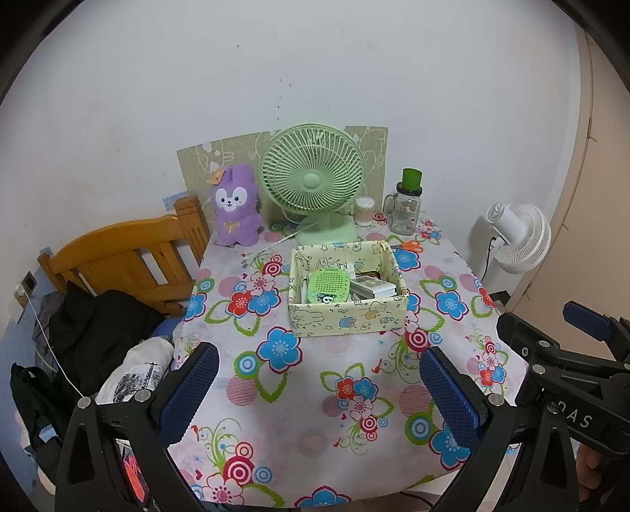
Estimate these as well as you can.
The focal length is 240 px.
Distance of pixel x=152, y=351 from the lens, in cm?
Somewhere near 56.6cm.
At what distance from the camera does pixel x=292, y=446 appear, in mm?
It's roughly 299mm from the lens.
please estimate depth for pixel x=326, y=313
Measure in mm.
Somewhere near 386mm.
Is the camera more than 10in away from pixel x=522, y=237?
Yes
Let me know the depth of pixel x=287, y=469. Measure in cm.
27.0cm, roughly.
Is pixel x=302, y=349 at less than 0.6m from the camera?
Yes
